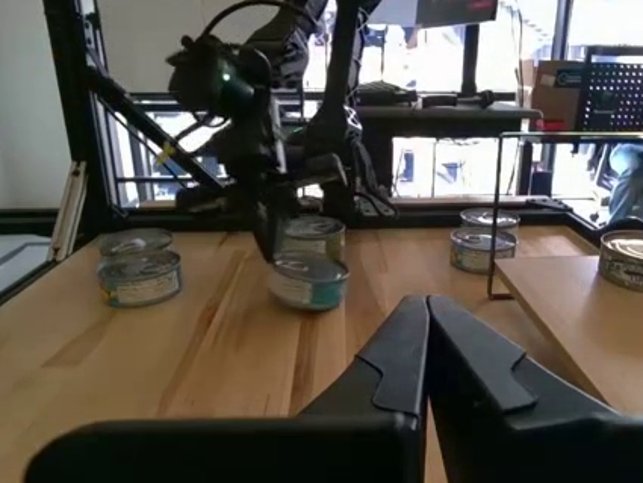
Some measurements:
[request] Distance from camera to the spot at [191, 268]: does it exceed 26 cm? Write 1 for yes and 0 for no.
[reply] 1
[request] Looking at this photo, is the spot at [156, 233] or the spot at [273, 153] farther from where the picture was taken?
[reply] The spot at [156, 233].
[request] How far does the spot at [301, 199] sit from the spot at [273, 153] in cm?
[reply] Around 30.2 cm.
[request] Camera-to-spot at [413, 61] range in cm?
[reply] Around 285.3 cm.
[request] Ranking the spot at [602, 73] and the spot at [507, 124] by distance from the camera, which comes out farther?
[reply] The spot at [602, 73].
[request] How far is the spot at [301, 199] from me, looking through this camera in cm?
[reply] Around 81.6 cm.
